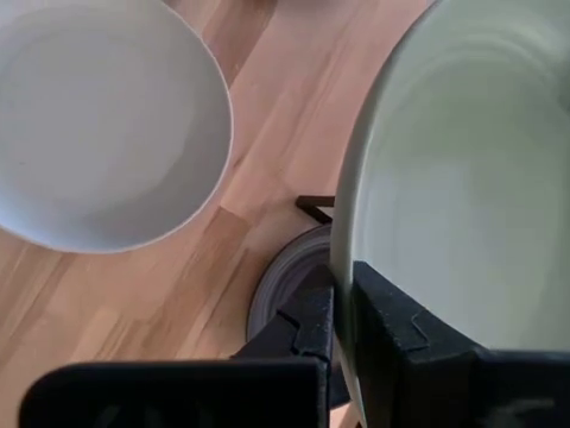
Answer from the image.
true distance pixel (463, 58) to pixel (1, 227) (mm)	288
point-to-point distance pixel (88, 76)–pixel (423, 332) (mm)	313
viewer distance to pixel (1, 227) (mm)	261
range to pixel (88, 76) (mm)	297
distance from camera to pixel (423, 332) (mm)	66
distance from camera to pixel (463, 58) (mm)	142
